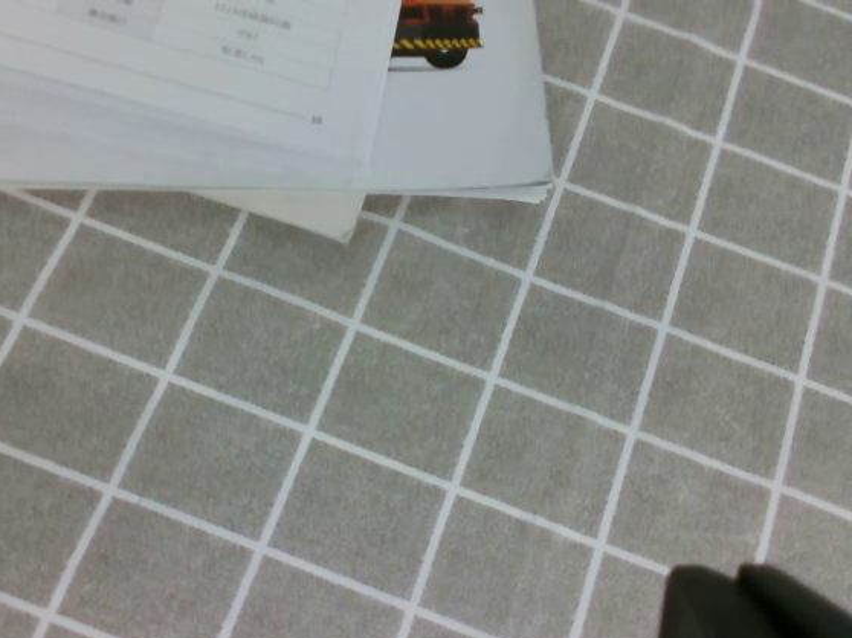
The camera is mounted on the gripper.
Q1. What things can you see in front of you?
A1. I can see some printed papers or booklets on a surface with a grid pattern, and a dark object at the bottom right corner that looks like part of my gripper.

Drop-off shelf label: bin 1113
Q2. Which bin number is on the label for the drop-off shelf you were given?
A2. The label says bin 1113.

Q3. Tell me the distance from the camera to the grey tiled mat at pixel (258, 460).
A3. 29.0 cm

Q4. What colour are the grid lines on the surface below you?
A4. The grid lines are white.

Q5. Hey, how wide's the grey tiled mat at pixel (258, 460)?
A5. 4.4 cm

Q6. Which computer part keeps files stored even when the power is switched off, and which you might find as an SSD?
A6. The storage drive

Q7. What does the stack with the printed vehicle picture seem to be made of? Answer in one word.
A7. Paper

